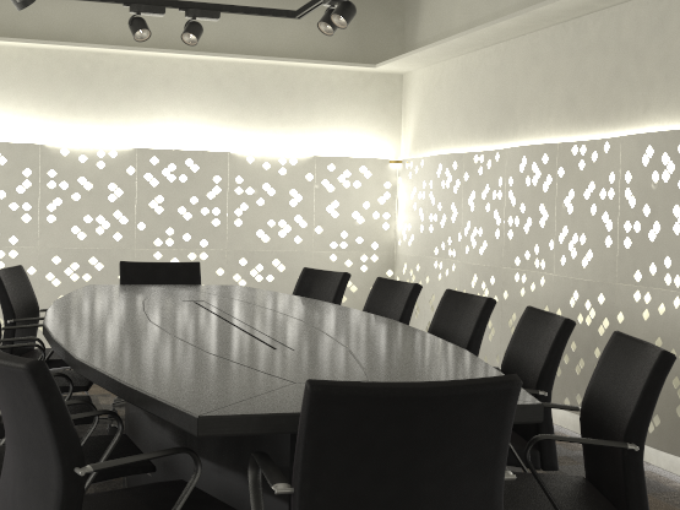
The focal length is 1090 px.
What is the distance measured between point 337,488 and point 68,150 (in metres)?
5.40

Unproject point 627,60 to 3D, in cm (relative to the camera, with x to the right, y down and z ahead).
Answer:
(129, -87, 481)

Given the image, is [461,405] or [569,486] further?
[569,486]

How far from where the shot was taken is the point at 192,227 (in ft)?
23.7

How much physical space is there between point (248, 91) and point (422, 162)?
128 centimetres

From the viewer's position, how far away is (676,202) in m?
4.31

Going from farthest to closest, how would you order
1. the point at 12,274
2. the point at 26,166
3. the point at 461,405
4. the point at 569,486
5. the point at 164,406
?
the point at 26,166, the point at 12,274, the point at 569,486, the point at 164,406, the point at 461,405

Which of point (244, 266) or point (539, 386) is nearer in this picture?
point (539, 386)

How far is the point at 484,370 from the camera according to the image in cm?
275

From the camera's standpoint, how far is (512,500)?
2528 mm

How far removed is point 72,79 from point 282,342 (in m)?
4.38

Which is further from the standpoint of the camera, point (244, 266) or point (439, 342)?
point (244, 266)

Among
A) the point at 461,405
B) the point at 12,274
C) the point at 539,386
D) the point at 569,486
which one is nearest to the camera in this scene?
the point at 461,405

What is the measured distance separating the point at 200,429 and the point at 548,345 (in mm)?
1417

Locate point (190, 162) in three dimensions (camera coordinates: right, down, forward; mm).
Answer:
(-998, -620, 7324)

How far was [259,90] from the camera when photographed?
743 centimetres

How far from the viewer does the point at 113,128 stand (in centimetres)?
717

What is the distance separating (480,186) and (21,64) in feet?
10.0

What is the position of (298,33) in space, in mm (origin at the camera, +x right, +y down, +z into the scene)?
(-286, -1524, 7486)

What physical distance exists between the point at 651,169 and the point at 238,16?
372cm

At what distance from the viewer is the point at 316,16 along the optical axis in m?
7.51

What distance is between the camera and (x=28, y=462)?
2.22 m

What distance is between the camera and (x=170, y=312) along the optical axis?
4.07m
